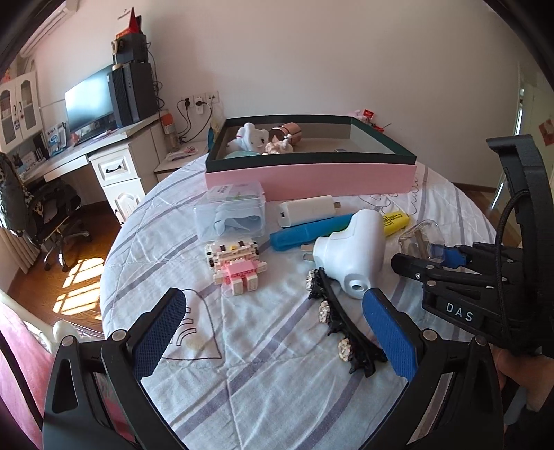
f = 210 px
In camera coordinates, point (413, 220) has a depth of 218 millimeters.
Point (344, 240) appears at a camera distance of 151 millimeters.
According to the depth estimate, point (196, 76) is 1045 millimeters from the camera.
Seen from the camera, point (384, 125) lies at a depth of 1323 millimeters.
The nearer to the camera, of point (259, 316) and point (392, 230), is point (259, 316).
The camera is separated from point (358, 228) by 149 millimeters.
